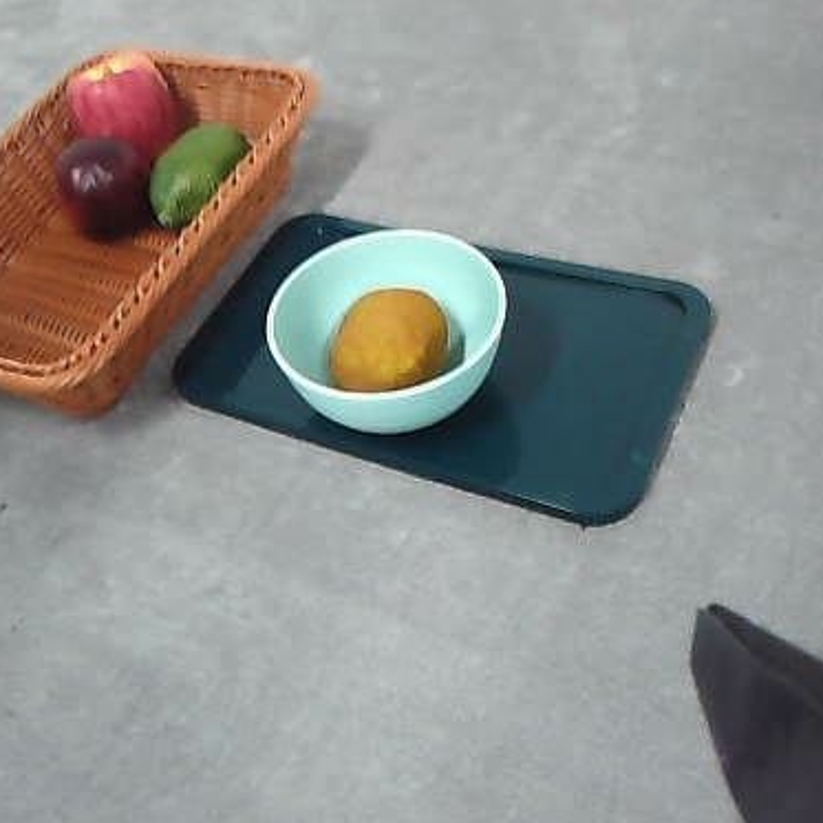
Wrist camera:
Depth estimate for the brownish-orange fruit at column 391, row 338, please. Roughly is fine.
approximately 49 cm

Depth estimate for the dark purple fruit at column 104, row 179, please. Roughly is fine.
approximately 61 cm

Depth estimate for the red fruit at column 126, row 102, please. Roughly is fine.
approximately 65 cm

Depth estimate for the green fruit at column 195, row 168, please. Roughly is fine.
approximately 61 cm

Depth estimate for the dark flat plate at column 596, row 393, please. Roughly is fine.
approximately 50 cm

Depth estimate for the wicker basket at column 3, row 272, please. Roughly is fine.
approximately 65 cm

